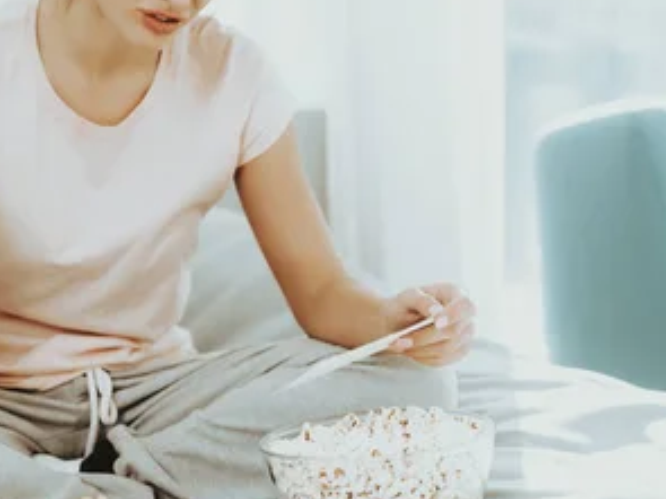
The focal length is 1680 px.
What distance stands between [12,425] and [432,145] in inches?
59.5

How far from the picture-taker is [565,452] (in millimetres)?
1692

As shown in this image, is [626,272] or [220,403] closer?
[220,403]

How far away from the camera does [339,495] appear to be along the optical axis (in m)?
1.41

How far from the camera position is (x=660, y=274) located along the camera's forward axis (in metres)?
2.65

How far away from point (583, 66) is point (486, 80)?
606 millimetres

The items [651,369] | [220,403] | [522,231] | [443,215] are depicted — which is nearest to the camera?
[220,403]

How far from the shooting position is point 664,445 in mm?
1690

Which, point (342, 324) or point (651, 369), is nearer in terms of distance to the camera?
point (342, 324)

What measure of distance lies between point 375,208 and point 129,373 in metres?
1.32

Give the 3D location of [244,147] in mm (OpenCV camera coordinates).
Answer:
(-99, -115, 1891)

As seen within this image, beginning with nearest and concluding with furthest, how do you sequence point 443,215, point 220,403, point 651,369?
point 220,403
point 651,369
point 443,215

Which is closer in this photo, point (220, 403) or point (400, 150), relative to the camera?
point (220, 403)

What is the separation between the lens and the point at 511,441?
173 cm

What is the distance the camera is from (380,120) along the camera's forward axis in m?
3.10

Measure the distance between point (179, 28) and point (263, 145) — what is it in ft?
0.69

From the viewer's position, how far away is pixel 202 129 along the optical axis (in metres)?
1.84

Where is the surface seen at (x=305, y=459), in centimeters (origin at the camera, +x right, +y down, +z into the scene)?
(-2, 18, 141)

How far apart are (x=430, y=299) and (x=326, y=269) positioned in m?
0.21

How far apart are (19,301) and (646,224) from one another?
3.97ft

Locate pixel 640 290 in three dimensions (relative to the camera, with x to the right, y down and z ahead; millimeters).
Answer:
(491, 65, 2679)

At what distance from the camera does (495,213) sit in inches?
127

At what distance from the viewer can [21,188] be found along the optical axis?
1755 mm
